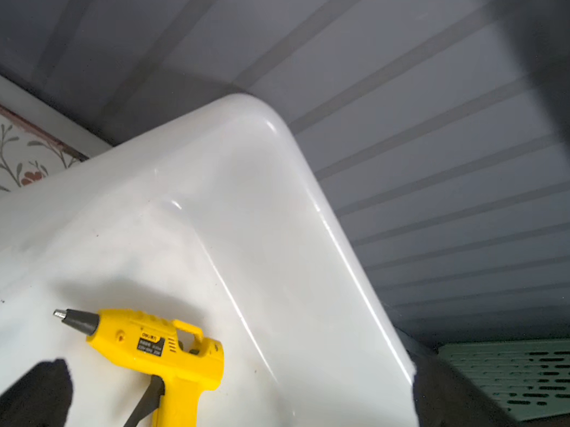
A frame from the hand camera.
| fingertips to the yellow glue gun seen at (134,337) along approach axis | 11.0 centimeters. |
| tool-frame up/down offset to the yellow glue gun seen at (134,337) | 11.7 centimeters down. |
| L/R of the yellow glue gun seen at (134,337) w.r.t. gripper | Left. |
